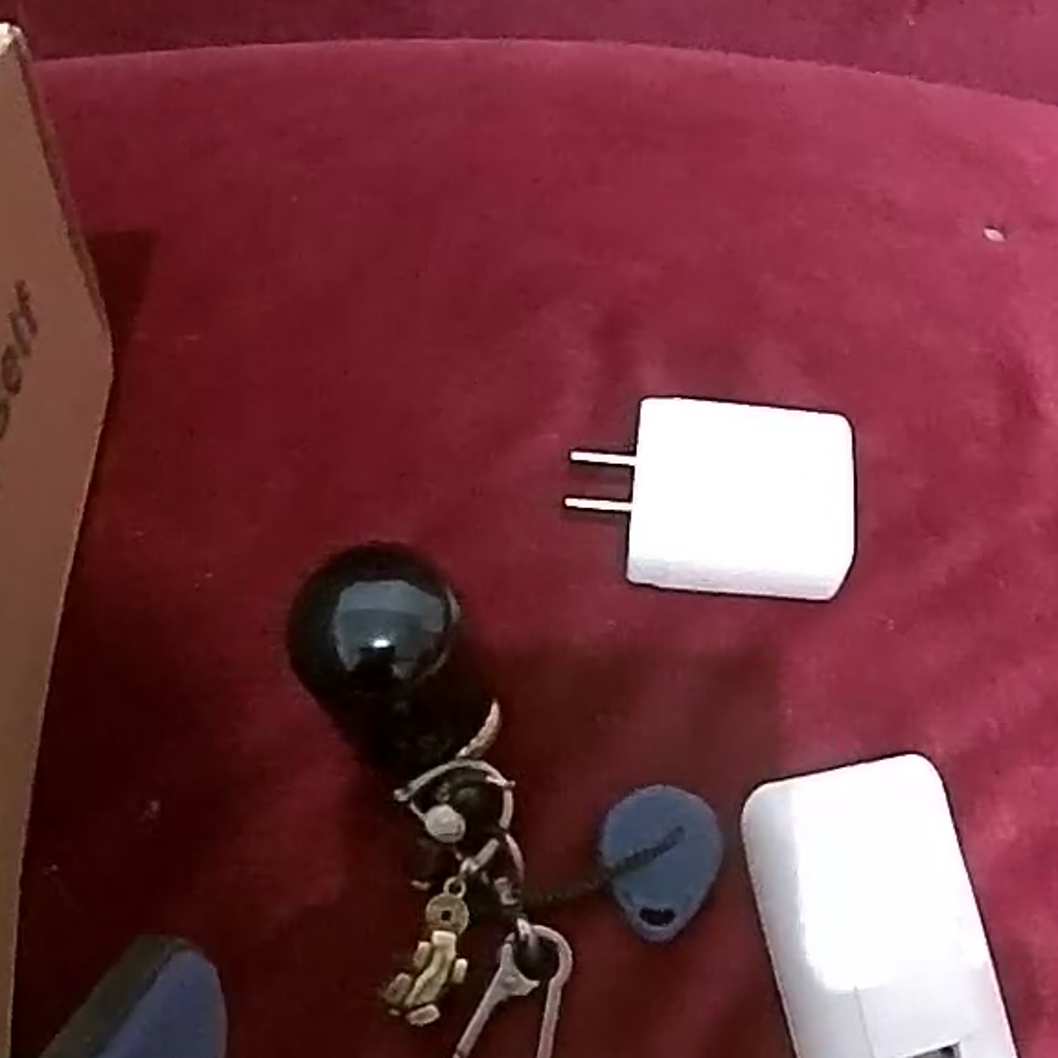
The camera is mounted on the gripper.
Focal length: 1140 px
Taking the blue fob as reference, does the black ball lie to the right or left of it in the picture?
left

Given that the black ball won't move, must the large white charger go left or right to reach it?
left

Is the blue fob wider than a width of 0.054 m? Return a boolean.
false

